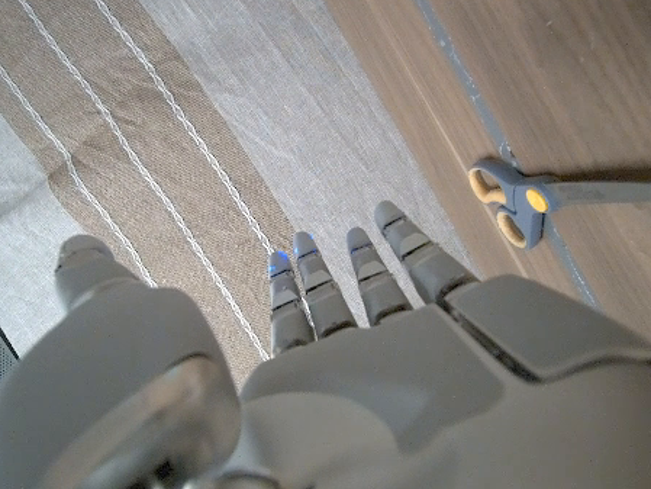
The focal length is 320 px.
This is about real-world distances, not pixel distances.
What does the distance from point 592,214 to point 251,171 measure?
440 millimetres

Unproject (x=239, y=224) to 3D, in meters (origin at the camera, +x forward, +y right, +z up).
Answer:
(0.544, -0.149, 0.032)

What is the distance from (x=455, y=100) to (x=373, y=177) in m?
0.24

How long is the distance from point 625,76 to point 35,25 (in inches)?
30.97

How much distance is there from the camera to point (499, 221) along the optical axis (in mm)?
319

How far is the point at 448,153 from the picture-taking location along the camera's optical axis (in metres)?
0.38

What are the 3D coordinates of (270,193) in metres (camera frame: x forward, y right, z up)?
(0.536, -0.095, 0.078)

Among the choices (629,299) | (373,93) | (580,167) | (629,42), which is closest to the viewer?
(629,42)

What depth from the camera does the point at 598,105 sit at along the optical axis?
0.17m

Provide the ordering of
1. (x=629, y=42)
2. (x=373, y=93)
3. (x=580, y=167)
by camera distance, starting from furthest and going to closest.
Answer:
(x=373, y=93) → (x=580, y=167) → (x=629, y=42)

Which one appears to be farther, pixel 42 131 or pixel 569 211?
pixel 42 131

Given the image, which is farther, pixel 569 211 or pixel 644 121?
pixel 569 211

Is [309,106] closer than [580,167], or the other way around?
[580,167]

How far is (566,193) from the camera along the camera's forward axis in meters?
0.21

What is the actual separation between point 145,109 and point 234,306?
34.6cm

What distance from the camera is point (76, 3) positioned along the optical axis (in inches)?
20.20

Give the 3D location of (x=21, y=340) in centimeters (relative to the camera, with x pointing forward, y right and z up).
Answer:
(59.4, -61.4, -17.7)

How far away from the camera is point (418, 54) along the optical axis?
0.31m

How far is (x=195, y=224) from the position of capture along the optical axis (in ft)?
1.79

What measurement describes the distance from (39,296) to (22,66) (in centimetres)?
39.0

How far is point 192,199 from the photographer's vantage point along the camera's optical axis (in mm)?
541

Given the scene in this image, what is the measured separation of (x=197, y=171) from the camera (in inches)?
21.01

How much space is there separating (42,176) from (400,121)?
635mm
